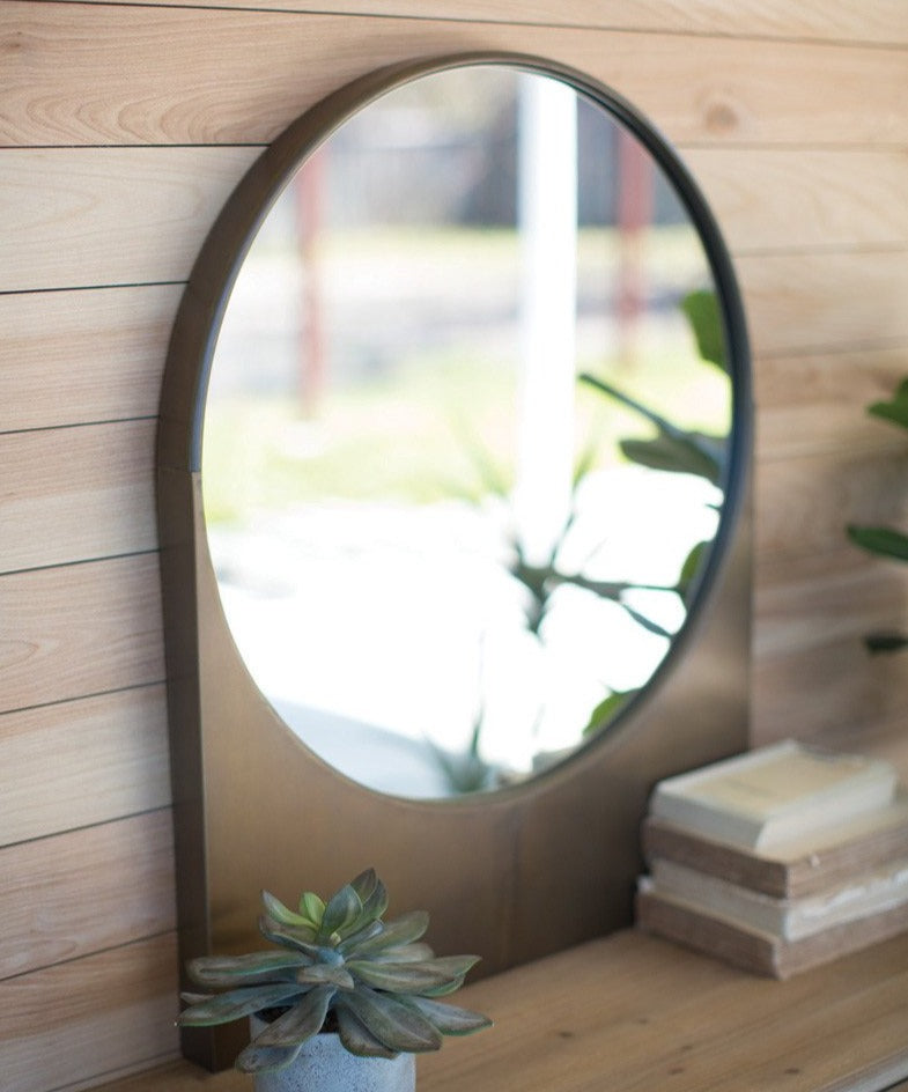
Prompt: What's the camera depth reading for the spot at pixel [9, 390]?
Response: 122 centimetres

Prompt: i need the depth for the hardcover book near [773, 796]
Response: 147 centimetres

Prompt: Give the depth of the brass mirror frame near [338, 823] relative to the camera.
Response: 135 centimetres

